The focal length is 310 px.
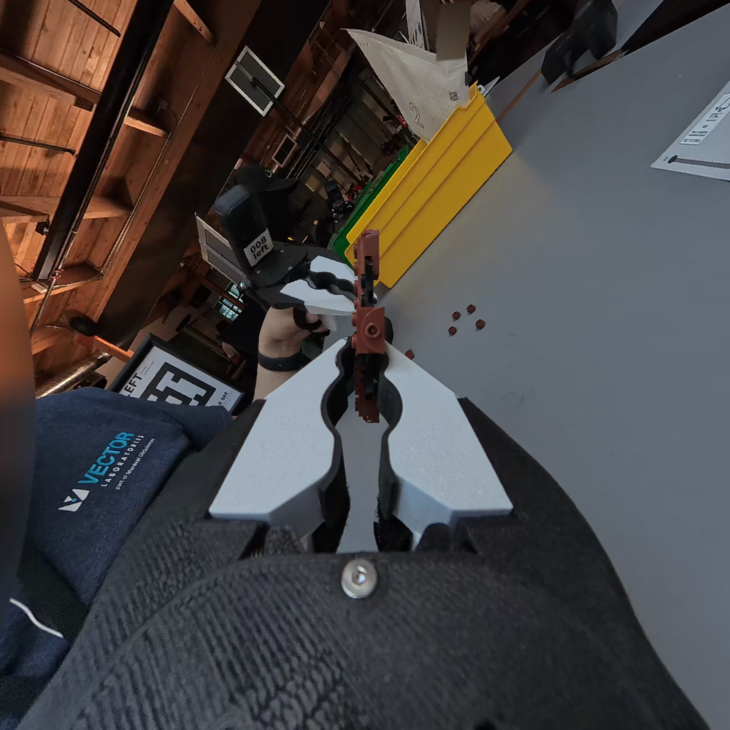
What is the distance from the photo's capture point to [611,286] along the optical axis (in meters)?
0.18

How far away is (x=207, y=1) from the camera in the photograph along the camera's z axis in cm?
358.4

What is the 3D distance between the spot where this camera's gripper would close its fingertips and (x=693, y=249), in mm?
172

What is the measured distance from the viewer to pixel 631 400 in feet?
0.45

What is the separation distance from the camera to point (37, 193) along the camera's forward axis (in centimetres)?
332.3

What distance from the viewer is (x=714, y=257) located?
14.3 cm

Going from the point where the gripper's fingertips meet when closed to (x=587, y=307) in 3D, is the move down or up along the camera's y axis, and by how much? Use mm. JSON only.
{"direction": "up", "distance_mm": 22}

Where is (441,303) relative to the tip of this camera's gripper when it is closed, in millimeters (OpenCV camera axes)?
(87, -55, 191)

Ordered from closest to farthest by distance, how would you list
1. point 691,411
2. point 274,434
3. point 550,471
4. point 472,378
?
1. point 274,434
2. point 691,411
3. point 550,471
4. point 472,378

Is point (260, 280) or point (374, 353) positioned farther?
point (260, 280)

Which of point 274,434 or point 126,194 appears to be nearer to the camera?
point 274,434

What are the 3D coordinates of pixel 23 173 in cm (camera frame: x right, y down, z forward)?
(-340.3, -190.5, 304.7)

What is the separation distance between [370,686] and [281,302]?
311 mm

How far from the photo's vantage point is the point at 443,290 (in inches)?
14.22

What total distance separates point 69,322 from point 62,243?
2.23 m

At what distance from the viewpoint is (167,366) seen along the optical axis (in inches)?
33.53

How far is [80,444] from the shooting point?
30.1 cm

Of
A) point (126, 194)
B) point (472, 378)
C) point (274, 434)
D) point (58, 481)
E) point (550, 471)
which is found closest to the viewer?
point (274, 434)

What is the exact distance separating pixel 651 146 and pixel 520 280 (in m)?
0.12

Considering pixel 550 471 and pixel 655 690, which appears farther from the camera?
pixel 550 471

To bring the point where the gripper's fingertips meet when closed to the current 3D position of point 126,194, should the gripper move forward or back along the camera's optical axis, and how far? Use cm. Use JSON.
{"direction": "forward", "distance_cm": 431.4}

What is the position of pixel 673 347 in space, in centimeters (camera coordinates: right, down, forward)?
(13.6, -0.8, 13.5)

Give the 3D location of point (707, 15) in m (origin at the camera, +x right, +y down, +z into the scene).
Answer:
(0.290, -0.296, 0.259)

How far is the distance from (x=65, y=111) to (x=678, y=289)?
15.991 feet

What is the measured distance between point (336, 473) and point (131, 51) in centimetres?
437.3

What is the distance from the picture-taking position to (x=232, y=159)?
4432 millimetres

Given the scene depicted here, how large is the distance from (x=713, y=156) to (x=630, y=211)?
0.130 feet
